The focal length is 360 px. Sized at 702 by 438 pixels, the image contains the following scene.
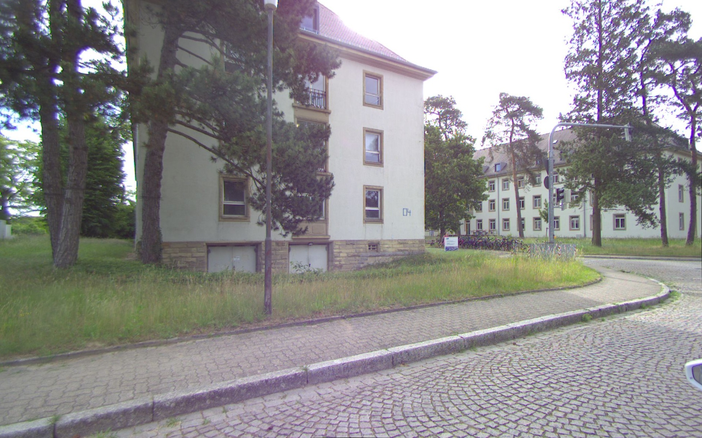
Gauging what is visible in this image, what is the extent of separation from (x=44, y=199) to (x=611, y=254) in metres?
29.7

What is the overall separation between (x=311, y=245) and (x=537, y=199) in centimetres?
5060

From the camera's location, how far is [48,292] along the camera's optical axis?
6.06 meters

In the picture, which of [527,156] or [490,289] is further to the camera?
[527,156]

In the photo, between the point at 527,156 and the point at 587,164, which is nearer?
the point at 587,164

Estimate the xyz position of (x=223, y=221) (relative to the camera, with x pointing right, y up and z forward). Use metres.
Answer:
(-6.43, 0.01, 17.83)

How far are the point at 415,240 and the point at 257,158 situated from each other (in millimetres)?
16881

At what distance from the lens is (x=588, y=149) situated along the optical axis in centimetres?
2732

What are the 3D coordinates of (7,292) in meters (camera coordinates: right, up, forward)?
(-6.27, -1.24, 6.53)

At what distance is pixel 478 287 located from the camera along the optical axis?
8131mm

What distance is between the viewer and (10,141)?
210 feet

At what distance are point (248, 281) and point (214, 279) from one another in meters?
1.09

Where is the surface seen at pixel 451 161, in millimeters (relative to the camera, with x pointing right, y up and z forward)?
(9983, 5948, 36760)

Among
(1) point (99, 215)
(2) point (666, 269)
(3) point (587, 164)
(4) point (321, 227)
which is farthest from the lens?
(1) point (99, 215)

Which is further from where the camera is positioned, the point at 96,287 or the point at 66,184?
the point at 66,184

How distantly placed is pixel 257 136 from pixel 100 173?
4462 cm

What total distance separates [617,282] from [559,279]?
6.47 ft

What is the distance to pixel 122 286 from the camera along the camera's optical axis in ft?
25.8

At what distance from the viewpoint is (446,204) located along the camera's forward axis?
137ft

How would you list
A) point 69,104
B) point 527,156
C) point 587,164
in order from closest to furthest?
point 69,104 → point 587,164 → point 527,156

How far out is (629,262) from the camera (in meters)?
17.7

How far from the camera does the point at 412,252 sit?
75.8 ft

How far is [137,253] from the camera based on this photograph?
15868 millimetres
